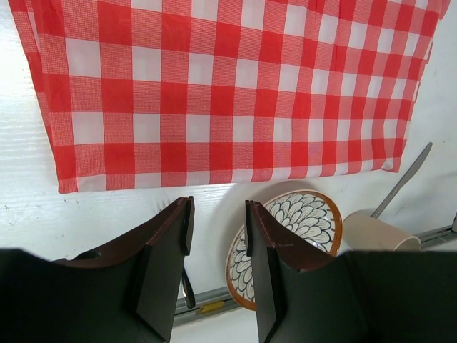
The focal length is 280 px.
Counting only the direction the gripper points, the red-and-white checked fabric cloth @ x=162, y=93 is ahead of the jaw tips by 17.1cm.
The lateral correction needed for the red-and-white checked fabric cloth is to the left.
